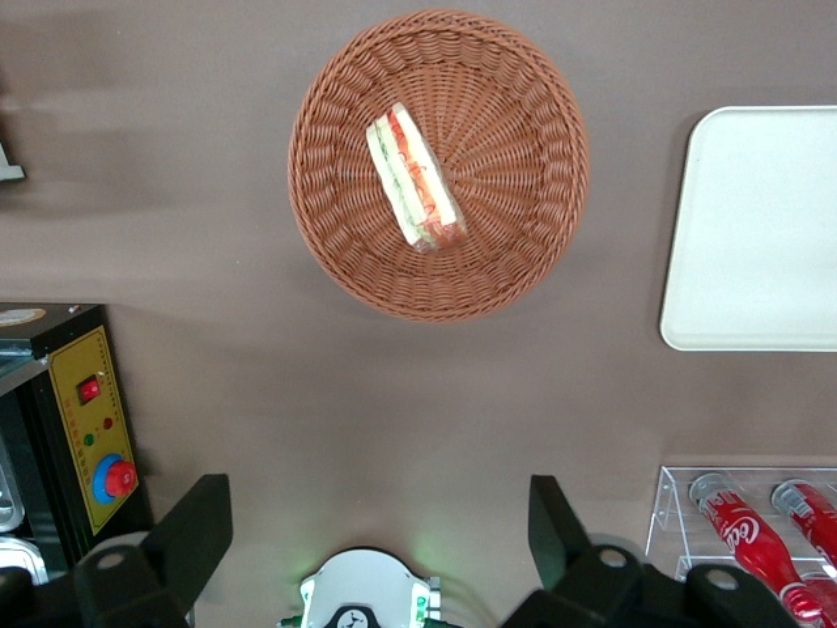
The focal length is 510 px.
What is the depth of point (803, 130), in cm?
51.7
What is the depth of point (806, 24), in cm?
48.7
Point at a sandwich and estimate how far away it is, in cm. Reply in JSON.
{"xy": [412, 177], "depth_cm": 45.5}
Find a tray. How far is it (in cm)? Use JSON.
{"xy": [759, 237], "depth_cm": 55.5}
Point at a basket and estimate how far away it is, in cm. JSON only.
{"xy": [510, 237], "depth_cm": 55.1}
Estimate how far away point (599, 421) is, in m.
0.64
